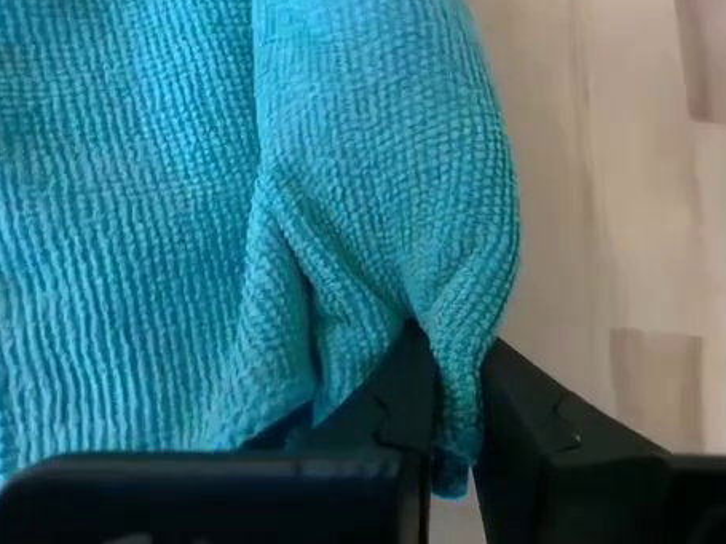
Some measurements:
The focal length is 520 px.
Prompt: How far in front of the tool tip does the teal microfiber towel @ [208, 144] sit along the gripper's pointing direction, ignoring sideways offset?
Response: 12 millimeters

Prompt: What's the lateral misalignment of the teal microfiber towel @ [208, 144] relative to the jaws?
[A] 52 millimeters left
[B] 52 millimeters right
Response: A

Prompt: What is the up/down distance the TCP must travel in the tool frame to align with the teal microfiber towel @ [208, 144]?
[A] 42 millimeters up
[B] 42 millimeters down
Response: A

